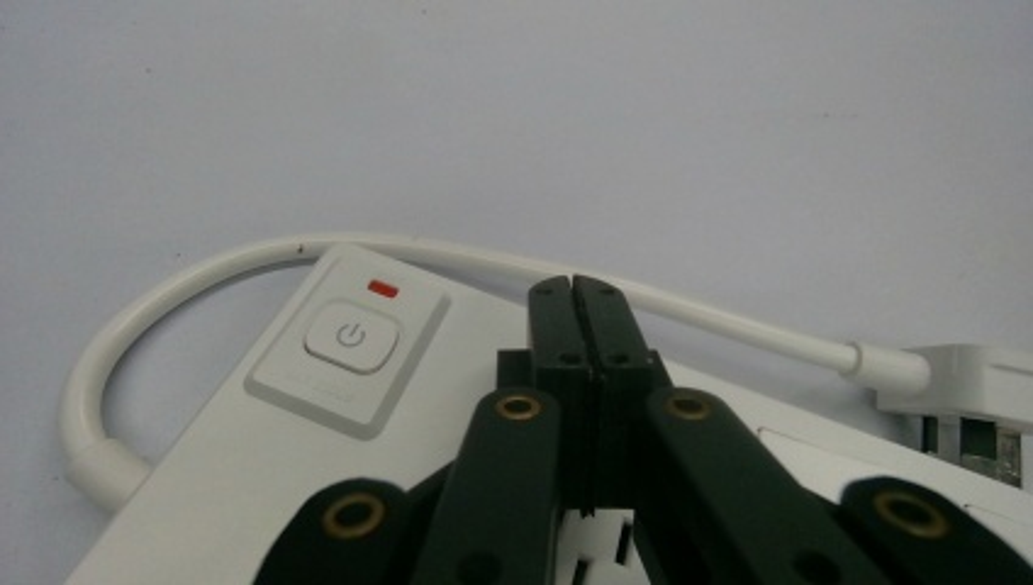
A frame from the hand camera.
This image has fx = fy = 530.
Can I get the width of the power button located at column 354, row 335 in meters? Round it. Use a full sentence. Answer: A grasp on the power button located at column 354, row 335 requires a jaw opening of about 0.02 metres.
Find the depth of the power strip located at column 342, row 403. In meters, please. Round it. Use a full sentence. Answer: The estimated depth of the power strip located at column 342, row 403 from the camera is 0.10 metres.
